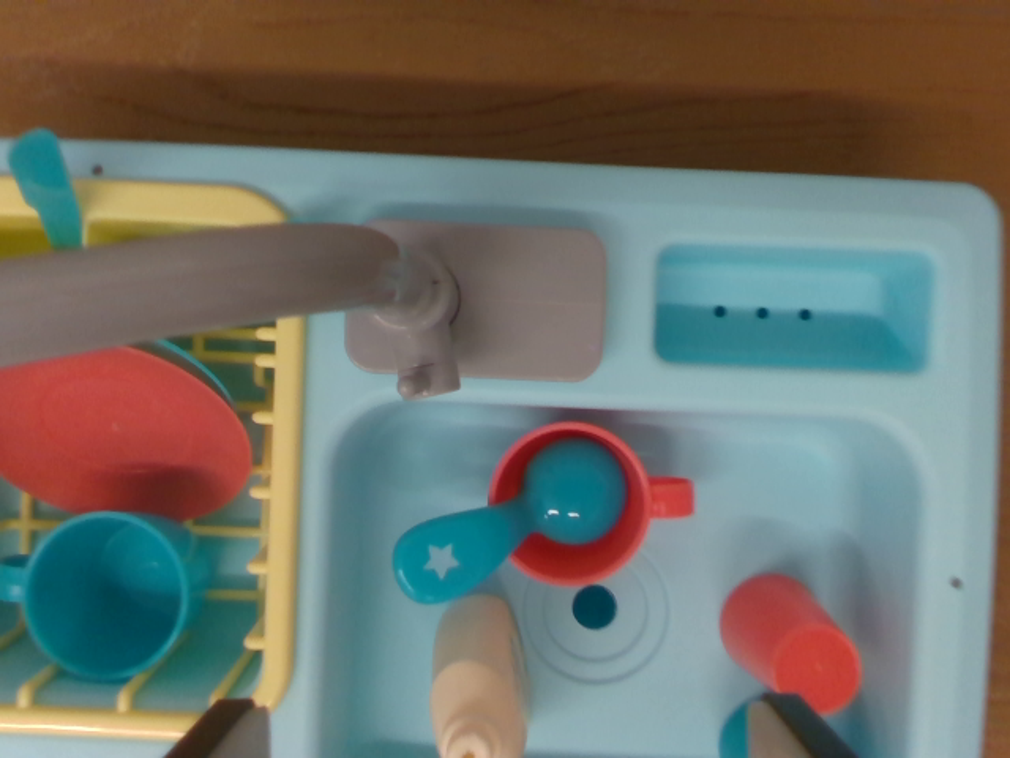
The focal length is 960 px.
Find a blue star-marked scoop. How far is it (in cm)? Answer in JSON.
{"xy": [570, 501], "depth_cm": 36.0}
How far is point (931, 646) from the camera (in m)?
0.328
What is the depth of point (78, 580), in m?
0.364
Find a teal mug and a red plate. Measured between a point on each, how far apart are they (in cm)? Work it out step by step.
Teal mug: pixel (111, 591), depth: about 37.7 cm
Red plate: pixel (106, 430), depth: about 35.5 cm
Offset across the image: about 6.4 cm
Depth offset = 37.7 - 35.5 = 2.2 cm
Straight-line distance = sqrt(offset across the image^2 + depth offset^2) = sqrt(6.4^2 + 2.2^2) = 6.8 cm
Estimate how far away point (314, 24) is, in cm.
42.7
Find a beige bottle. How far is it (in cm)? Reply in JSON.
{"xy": [478, 690], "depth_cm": 30.6}
